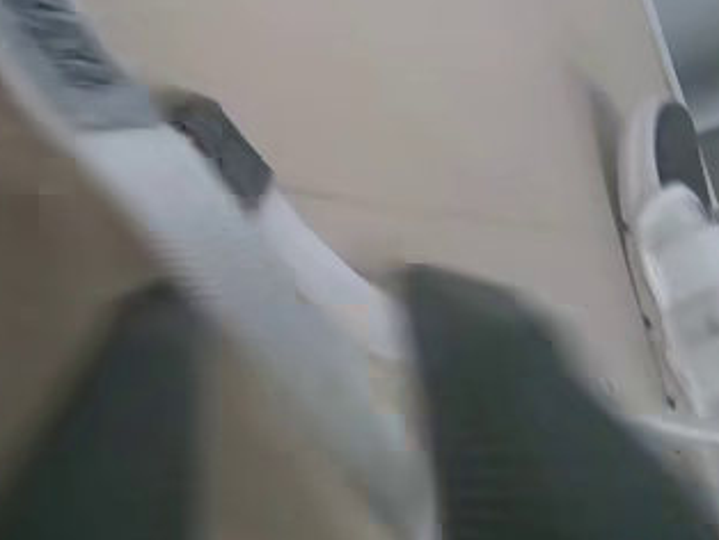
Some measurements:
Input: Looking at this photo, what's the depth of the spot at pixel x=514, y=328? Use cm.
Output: Approximately 8 centimeters.
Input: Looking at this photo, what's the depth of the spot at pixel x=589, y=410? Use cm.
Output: Approximately 7 centimeters.
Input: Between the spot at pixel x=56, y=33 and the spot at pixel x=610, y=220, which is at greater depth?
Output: The spot at pixel x=610, y=220.
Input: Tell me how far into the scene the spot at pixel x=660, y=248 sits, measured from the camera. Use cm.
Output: Approximately 38 centimeters.
